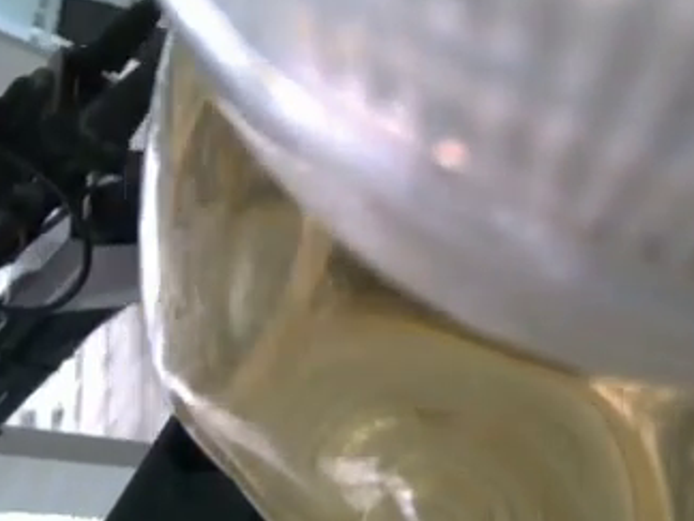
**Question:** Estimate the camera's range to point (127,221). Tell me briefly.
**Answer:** The camera is 47.1 cm from point (127,221).

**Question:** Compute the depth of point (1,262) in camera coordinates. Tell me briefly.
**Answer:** 47.1 cm from the camera.

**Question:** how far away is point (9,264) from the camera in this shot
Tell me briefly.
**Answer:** About 47.6 cm from the camera.

